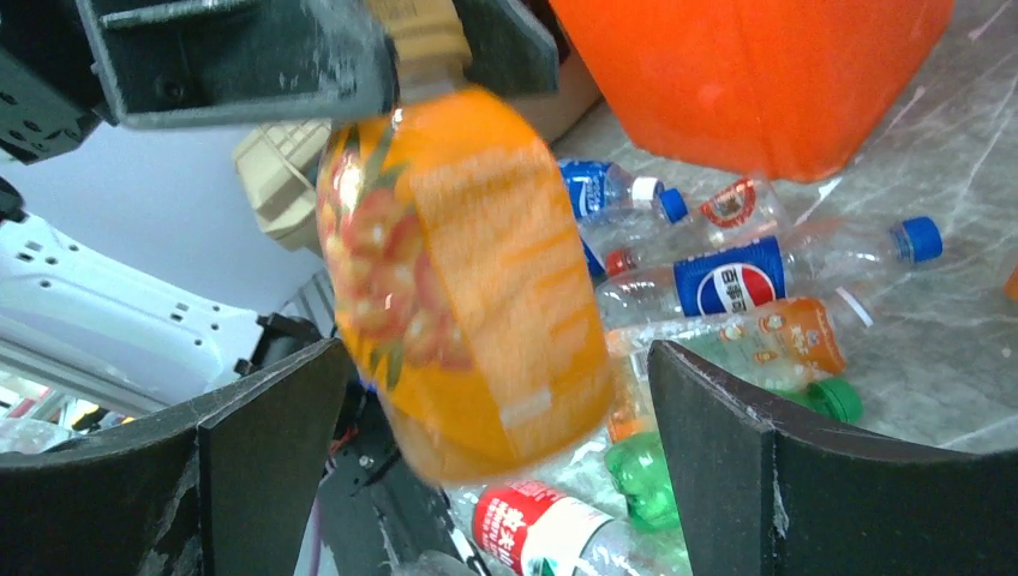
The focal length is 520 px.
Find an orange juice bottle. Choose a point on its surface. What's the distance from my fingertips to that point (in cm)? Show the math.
Where the fingertips would meet: at (498, 351), depth ≈ 14.9 cm
Orange juice bottle: at (468, 321), depth ≈ 10.4 cm
Forward = object depth - fingertip depth = 10.4 - 14.9 = -4.5 cm
Right of the fingertips ≈ -0.4 cm
Down from the fingertips ≈ -1.2 cm
Straight-line distance = √(forward² + right² + down²) = √((-4.5)² + (-0.4)² + (-1.2)²) = 4.7 cm
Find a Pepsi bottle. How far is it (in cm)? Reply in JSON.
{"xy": [836, 252], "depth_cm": 35.1}
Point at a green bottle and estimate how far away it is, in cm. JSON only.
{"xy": [634, 459], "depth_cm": 32.6}
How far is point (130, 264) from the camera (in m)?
0.674
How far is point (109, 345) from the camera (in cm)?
42.9
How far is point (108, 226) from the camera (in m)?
0.640
